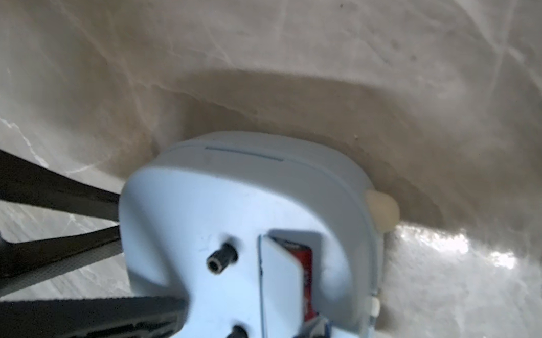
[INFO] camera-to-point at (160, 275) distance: 12.8 cm
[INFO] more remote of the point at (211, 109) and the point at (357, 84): the point at (211, 109)
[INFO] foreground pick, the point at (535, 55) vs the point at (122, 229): the point at (535, 55)
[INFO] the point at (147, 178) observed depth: 11.6 cm
